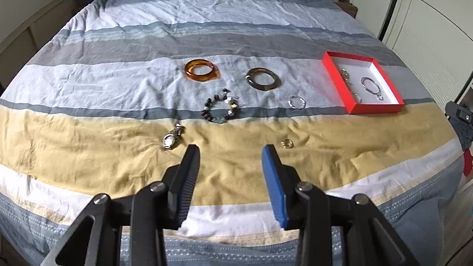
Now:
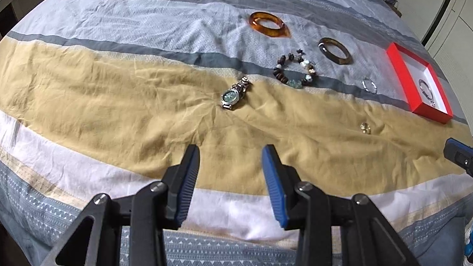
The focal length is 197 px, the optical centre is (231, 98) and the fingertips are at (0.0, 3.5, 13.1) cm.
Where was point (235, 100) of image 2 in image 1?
[172, 142]
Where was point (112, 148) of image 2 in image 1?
[98, 186]
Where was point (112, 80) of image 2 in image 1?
[90, 140]
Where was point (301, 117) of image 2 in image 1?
[221, 147]
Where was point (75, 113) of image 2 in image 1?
[69, 166]
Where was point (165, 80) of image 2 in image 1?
[124, 135]
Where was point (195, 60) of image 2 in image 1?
[144, 116]
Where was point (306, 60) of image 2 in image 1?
[229, 97]
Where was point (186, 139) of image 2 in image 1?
[141, 174]
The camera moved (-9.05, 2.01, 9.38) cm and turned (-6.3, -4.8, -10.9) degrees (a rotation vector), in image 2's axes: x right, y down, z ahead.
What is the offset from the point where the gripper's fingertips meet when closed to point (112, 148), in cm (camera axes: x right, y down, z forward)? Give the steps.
In image 1: (98, 186)
Lens distortion: too large to triangulate
Estimated depth ≈ 18.9 cm
Right of the camera ≈ -13.6 cm
Down from the camera ≈ 5.7 cm
From the fingertips = (right, down, depth) - fingertips = (-13.6, 5.7, 18.9) - (0.0, 3.5, 13.1) = (-13.6, 2.2, 5.8) cm
Between the fingers? no
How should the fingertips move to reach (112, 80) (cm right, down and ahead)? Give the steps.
In image 1: (90, 140)
Lens distortion: too large to triangulate
Estimated depth ≈ 23.8 cm
Right of the camera ≈ -16.6 cm
Down from the camera ≈ -2.4 cm
From the fingertips = (right, down, depth) - fingertips = (-16.6, -2.4, 23.8) - (0.0, 3.5, 13.1) = (-16.6, -5.9, 10.7) cm
Between the fingers? no
